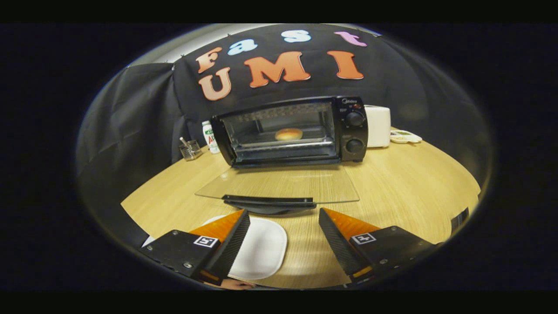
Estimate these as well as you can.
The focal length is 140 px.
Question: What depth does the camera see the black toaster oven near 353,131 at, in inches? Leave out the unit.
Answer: 10.3

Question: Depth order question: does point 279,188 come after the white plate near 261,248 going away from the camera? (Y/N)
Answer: Y

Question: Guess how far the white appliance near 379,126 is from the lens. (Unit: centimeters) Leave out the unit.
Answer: 32.7

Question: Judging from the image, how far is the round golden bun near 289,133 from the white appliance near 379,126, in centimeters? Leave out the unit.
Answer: 26.8

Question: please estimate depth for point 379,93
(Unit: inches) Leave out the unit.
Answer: 23.9

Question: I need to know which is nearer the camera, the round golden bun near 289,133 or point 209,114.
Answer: round golden bun near 289,133

